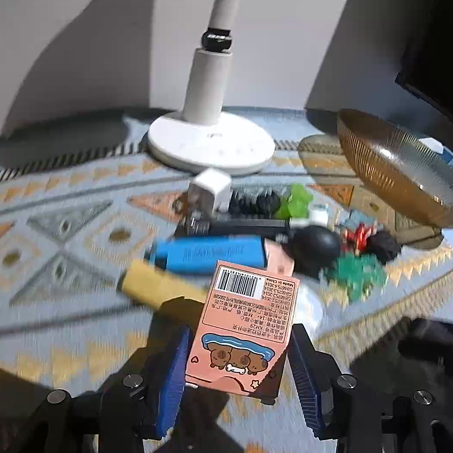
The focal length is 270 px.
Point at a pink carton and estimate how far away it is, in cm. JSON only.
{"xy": [244, 327], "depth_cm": 10.9}
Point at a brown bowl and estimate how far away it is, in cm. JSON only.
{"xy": [409, 193], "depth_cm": 23.8}
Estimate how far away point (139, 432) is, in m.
0.06
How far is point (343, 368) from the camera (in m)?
0.16
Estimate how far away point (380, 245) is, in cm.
22.1
